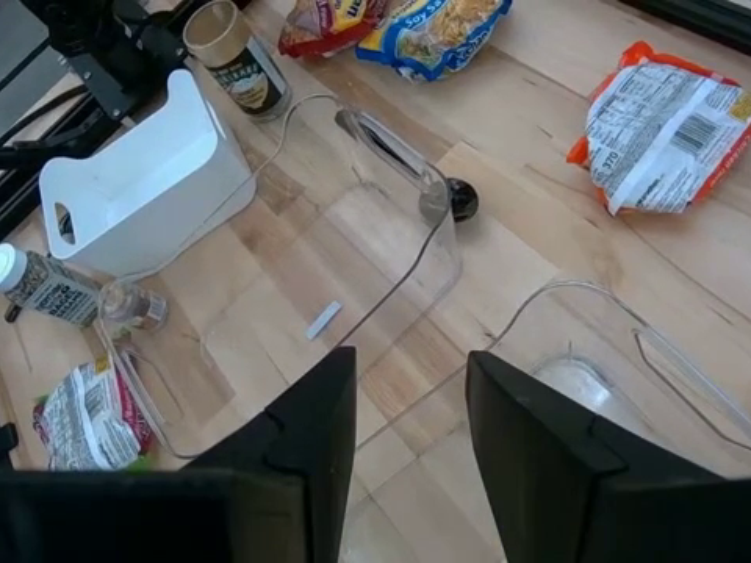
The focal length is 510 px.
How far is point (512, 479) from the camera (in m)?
0.080
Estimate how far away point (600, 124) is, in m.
0.373
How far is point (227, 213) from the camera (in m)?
0.515
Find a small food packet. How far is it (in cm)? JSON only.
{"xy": [673, 122], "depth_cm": 35.7}
